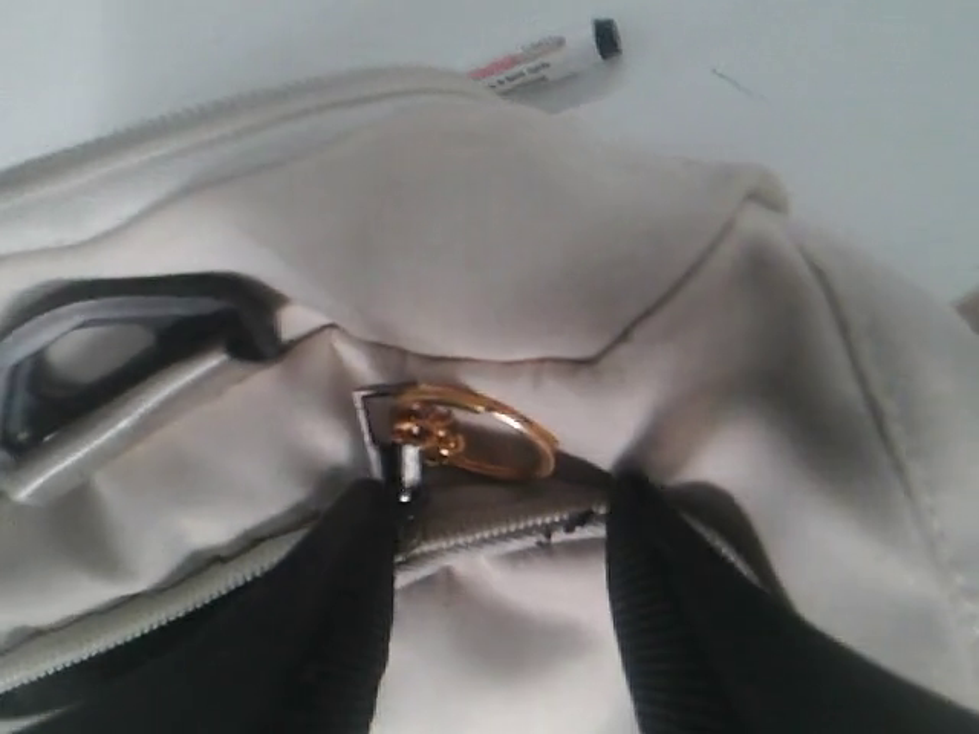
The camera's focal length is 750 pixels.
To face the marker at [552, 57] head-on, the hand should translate two centimetres to the right and seven centimetres up.
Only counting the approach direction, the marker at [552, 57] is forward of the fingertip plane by eighteen centimetres.
